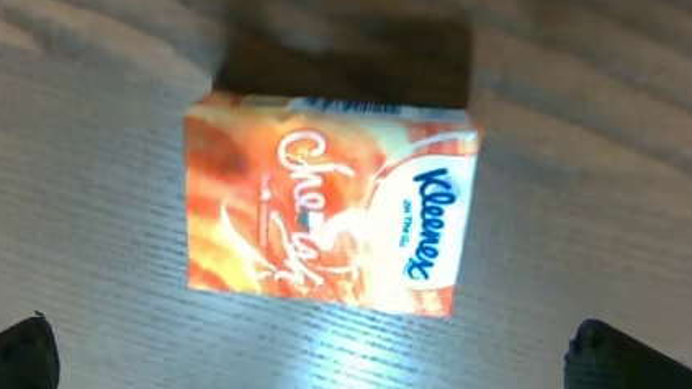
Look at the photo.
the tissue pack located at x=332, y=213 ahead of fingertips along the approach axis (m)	0.046
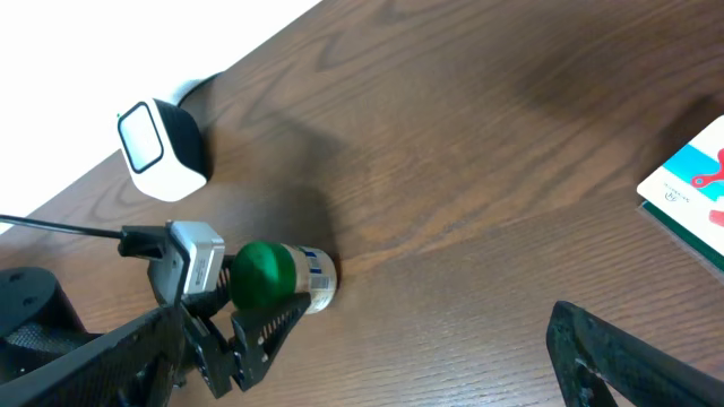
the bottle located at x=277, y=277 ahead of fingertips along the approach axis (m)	0.172
